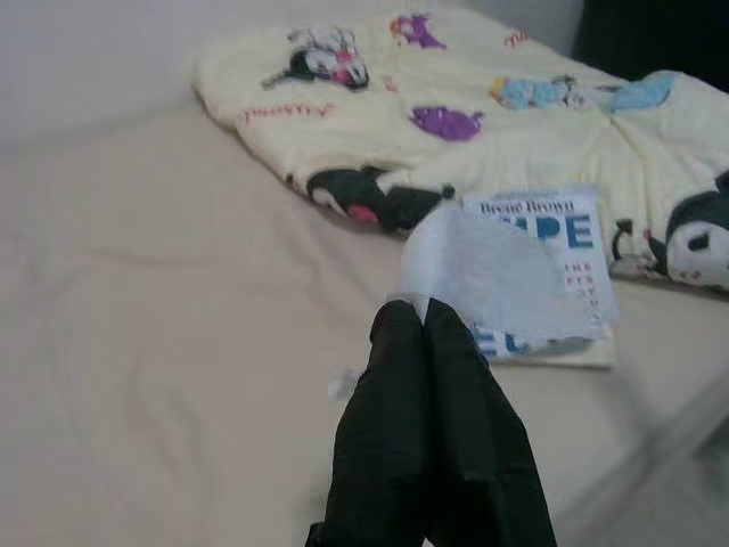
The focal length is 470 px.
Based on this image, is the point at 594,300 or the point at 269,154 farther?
the point at 269,154

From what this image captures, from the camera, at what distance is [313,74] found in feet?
2.69

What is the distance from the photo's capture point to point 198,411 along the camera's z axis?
0.42 m

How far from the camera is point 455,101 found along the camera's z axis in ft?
2.45

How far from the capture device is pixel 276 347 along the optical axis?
47.0cm

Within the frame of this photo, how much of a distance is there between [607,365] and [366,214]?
0.30 metres

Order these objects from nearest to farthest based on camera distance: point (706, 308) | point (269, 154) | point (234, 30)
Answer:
1. point (706, 308)
2. point (269, 154)
3. point (234, 30)

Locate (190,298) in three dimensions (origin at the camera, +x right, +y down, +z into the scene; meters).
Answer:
(-0.195, 0.029, 0.518)

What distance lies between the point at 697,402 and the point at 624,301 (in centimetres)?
11.8

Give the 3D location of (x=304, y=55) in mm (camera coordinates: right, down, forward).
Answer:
(-112, -393, 845)

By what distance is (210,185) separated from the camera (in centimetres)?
67.0

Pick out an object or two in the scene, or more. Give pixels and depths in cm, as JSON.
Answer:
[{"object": "paper scrap", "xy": [496, 279], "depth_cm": 12.2}]

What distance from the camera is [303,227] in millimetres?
597

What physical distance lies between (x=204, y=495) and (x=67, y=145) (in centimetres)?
66.5

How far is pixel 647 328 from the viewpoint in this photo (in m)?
0.48

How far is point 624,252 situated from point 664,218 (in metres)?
0.05

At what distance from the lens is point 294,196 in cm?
64.2
